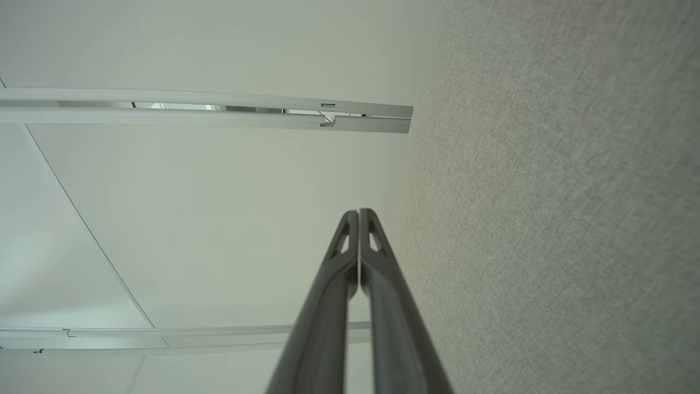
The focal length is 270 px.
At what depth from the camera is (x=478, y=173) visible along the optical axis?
21.7 cm

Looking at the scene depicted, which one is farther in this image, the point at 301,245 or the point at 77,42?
the point at 301,245

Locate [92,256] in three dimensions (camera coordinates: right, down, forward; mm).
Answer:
(-912, 222, 940)

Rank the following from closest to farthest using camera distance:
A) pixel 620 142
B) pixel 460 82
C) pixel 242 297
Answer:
pixel 620 142
pixel 460 82
pixel 242 297

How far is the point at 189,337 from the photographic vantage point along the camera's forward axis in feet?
4.060

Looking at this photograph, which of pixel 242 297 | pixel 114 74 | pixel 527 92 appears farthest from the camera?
pixel 242 297

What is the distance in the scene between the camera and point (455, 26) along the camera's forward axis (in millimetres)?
268

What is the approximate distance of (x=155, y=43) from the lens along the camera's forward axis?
0.587m

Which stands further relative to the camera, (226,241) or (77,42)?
(226,241)

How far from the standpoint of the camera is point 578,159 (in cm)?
13.5

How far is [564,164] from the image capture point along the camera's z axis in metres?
0.143

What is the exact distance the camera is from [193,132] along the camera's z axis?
2.334ft

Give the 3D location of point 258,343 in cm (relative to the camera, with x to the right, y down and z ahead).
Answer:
(-42.4, 70.9, 128.4)

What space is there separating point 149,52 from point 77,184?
49.0 cm

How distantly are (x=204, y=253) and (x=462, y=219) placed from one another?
38.52 inches

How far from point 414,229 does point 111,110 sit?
794 millimetres

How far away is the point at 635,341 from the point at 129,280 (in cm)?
137.4

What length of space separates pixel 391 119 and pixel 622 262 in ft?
2.133

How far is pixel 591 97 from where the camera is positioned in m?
0.128

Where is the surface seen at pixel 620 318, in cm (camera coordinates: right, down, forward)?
(12.4, 5.6, 11.6)

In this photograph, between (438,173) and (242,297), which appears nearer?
(438,173)

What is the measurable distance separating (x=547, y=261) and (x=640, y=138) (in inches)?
3.04

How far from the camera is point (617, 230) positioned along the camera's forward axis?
0.118m
